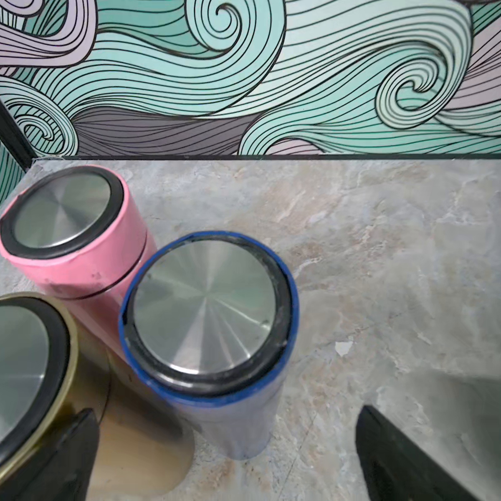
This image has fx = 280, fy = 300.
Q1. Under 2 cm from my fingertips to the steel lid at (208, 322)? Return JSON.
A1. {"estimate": false}

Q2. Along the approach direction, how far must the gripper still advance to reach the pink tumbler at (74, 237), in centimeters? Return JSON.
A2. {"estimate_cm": 5.1}

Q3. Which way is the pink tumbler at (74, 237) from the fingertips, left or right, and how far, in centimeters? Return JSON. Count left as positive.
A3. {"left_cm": 6.7}

